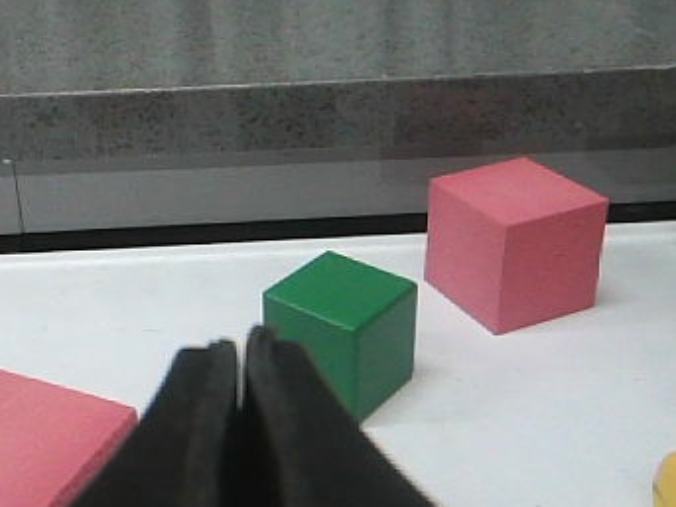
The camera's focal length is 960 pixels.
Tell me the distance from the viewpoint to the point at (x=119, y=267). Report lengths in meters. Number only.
0.532
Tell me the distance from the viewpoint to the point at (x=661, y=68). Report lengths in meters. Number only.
0.537
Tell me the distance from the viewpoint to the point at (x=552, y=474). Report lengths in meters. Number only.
0.394
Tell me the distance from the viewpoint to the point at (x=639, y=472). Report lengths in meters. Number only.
0.397
